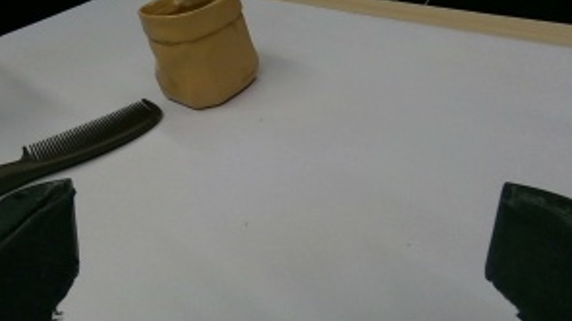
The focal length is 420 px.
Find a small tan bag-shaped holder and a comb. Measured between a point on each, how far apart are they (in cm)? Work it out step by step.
Small tan bag-shaped holder: pixel (201, 45), depth ≈ 30.1 cm
Comb: pixel (101, 136), depth ≈ 31.6 cm
Gap across the image ≈ 10.0 cm
Depth gap = 31.6 - 30.1 = 1.5 cm
Total distance = sqrt(gap across the image^2 + depth gap^2) = sqrt(10.0^2 + 1.5^2) = 10.1 cm
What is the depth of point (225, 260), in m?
0.216
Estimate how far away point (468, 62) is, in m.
0.324
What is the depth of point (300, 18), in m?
0.449
